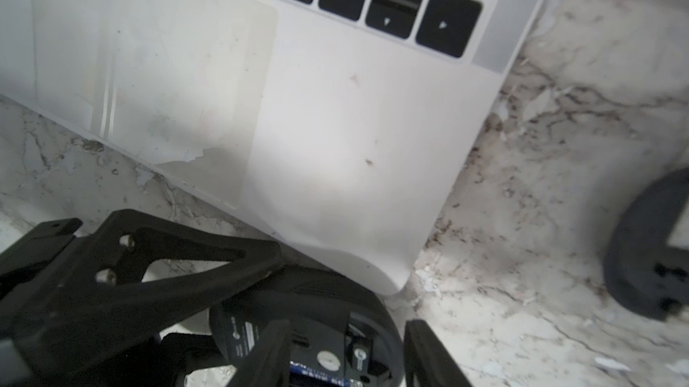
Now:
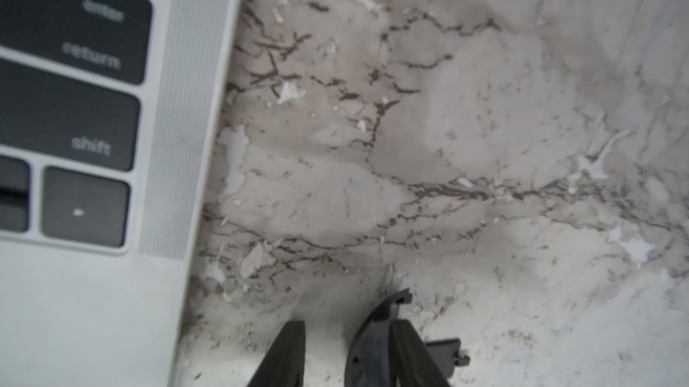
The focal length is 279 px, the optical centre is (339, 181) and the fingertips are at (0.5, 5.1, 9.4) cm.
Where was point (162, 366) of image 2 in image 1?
[450, 175]
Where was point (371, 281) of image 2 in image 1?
[661, 155]
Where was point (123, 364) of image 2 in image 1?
[425, 161]
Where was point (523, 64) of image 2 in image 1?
out of view
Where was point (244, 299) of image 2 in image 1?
[517, 142]
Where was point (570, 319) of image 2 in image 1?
out of view
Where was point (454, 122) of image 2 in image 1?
out of view
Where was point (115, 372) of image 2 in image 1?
[418, 166]
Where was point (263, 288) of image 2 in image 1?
[538, 135]
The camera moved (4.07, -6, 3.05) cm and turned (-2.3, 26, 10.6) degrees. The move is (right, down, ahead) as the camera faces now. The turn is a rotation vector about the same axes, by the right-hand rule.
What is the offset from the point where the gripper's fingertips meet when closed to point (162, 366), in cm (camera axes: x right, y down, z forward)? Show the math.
Match in image 1: (450, 175)
Lens distortion: small
Corrected for the turn = (450, 175) rotated by (2.3, -26, -10.6) degrees = (315, 157)
Disparity in y = 157 - 366 = -209 px
Pixels from centre = 157 - 181 = -24 px
Depth = (focal length * move down - pixels from centre * move ahead) / disparity = (279 * (-6) - (-24) * 3.05) / (-209) = (-1674 - (-73.2)) / (-209) = -1600.8 / (-209) = 7.7 cm
Right of the camera: about -4.9 cm
Down from the camera: about 4.8 cm
From the fingertips = (right, down, depth) - fingertips = (-4.9, 4.8, 7.7) - (0.5, 5.1, 9.4) = (-5.4, -0.3, -1.7) cm
Between the fingers? no
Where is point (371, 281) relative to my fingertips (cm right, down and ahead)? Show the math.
Match in image 1: (661, 155)
Lens distortion: small
Corrected for the turn = (661, 155) rotated by (2.3, -26, -10.6) degrees = (452, 120)
Disparity in y = 120 - 281 = -161 px
Pixels from centre = 120 - 181 = -61 px
Depth = (focal length * move down - pixels from centre * move ahead) / disparity = (279 * (-6) - (-61) * 3.05) / (-161) = (-1674 - (-186.05)) / (-161) = -1487.95 / (-161) = 9.2 cm
Right of the camera: about 1.1 cm
Down from the camera: about 3.1 cm
From the fingertips = (right, down, depth) - fingertips = (1.1, 3.1, 9.2) - (0.5, 5.1, 9.4) = (0.6, -2.0, -0.2) cm
Between the fingers? no
